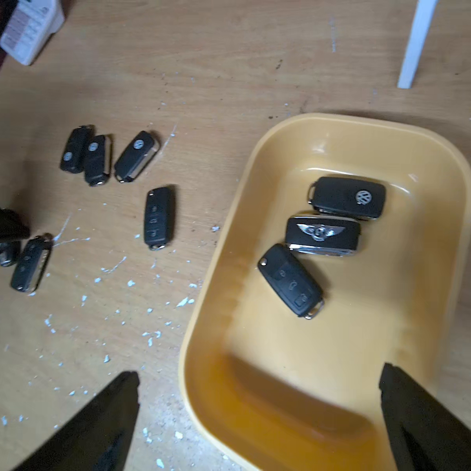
Relative to the gripper in the camera image, which side does the winged silver badge leave unoccupied, left or right?
left

To drop the winged silver badge out of the shot soonest, which way should the camera pan, left or right?
left

